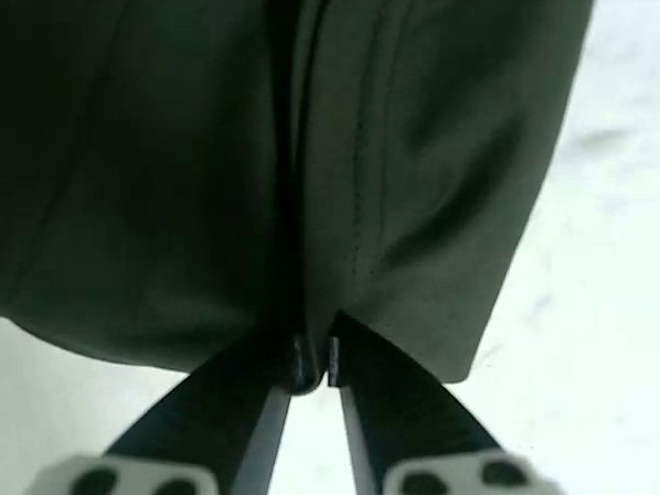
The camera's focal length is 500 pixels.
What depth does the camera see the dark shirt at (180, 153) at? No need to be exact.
Roughly 13cm.
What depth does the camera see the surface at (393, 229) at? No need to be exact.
Roughly 13cm.
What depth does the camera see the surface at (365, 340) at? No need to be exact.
Roughly 12cm.
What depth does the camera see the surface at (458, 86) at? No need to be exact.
Roughly 12cm.
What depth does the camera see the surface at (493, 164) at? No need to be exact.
Roughly 12cm.
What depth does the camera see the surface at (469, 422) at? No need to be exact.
Roughly 9cm.
